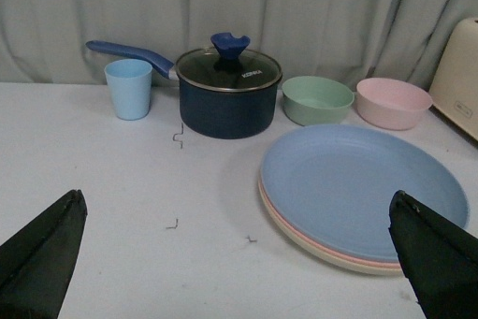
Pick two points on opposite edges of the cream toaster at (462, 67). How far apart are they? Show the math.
Real size ≈ 18.0 cm
Edge pixels: (462, 21), (462, 129)
Size in pixels = 129 − 21 = 108 px
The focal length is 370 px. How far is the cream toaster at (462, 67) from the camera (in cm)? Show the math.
Distance from the camera = focal length × real size / size in pixels = 370 × 18.0 / 108 = 61.7 cm
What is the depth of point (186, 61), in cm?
60.3
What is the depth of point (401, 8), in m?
0.63
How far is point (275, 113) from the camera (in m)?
0.65
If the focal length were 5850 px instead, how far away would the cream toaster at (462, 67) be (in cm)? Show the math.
Distance from the camera = focal length × real size / size in pixels = 5850 × 18.0 / 108 = 975.0 cm
